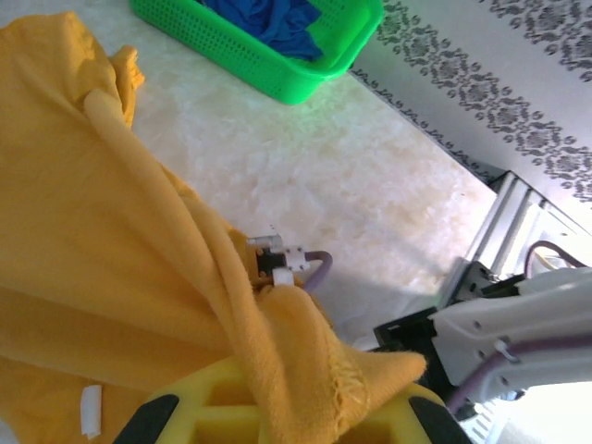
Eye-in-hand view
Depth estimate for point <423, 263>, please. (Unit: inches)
Looks like 19.5 in.
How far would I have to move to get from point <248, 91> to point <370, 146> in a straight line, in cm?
~20.3 cm
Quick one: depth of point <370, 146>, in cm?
It's roughly 56.1 cm from the lens.
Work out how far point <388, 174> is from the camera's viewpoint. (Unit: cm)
Close to 54.8 cm.
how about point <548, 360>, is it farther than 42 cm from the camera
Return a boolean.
False
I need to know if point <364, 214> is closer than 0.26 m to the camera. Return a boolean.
False
